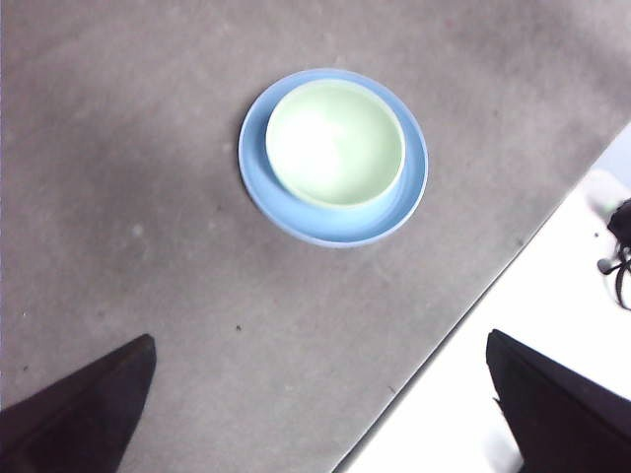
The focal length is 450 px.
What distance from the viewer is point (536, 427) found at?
0.320 feet

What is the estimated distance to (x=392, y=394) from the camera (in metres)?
0.433

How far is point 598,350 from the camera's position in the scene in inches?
18.93

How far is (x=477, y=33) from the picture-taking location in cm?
58.0

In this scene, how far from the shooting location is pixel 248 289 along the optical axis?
1.442 feet

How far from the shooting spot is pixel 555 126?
55.9cm

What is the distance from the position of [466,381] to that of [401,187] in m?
0.210

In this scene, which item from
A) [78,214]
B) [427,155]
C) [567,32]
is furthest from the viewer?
[567,32]

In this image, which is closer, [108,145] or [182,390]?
[182,390]

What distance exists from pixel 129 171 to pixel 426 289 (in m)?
0.328

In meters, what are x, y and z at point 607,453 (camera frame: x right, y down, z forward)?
(0.049, 0.037, 0.077)

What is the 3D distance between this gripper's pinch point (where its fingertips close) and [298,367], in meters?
0.319

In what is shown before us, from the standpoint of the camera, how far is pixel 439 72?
1.817 ft

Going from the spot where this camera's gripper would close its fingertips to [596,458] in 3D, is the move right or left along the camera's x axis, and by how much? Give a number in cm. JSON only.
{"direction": "right", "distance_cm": 4.8}

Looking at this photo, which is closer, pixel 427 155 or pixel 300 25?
pixel 427 155

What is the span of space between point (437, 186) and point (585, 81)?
0.269m

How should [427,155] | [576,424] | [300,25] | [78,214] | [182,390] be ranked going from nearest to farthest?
[576,424]
[182,390]
[78,214]
[427,155]
[300,25]

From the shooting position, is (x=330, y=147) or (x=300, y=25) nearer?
(x=330, y=147)

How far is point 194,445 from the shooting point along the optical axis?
39.4 cm

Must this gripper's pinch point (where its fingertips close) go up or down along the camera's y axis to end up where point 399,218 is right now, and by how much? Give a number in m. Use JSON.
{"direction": "up", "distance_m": 0.049}

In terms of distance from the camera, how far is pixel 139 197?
0.448m

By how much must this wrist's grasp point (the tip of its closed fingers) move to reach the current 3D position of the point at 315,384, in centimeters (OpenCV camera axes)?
(-0.9, 11.1, 30.2)

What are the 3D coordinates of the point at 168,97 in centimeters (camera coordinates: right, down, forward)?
(-16.7, -15.1, 48.4)

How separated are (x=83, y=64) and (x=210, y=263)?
0.256 m

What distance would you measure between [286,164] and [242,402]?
23.4cm

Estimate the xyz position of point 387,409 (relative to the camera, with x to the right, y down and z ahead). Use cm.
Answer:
(6.2, 16.5, 42.9)

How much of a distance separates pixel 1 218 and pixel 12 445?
432 mm
